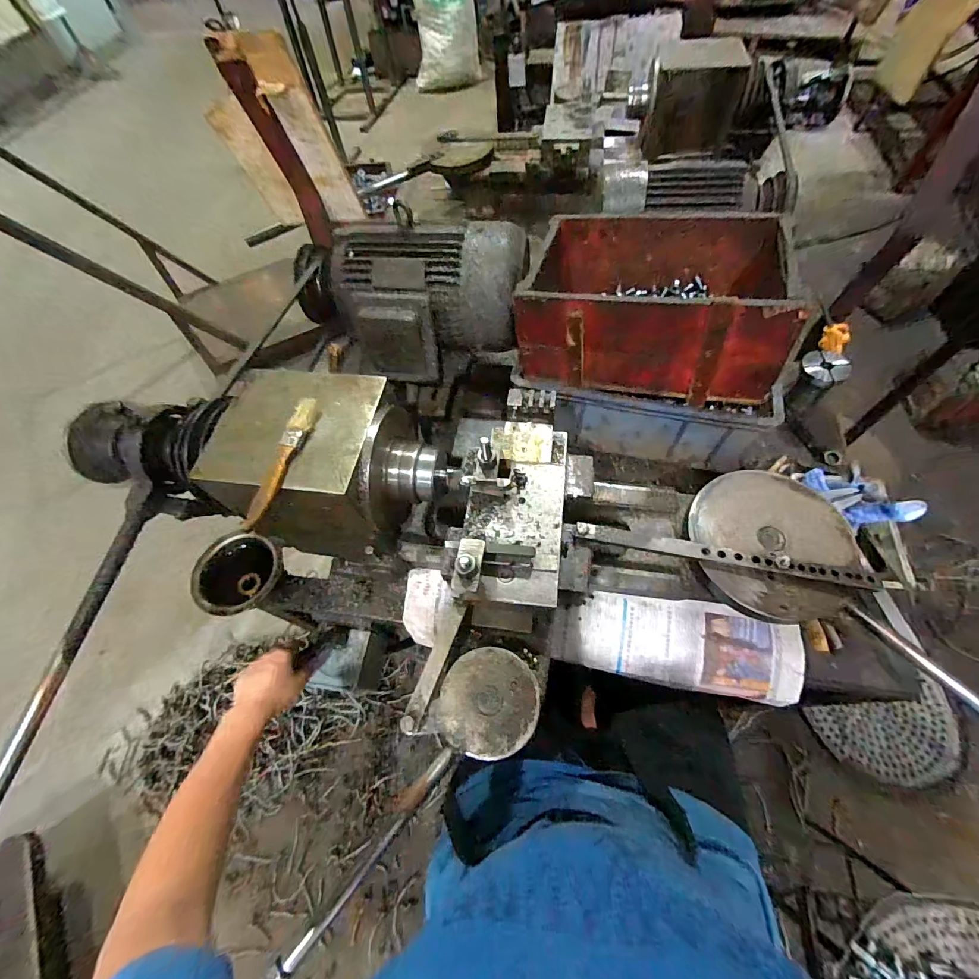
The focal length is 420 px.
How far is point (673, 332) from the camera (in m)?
0.557
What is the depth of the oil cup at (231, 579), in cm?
64.4
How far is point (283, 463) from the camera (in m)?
0.414
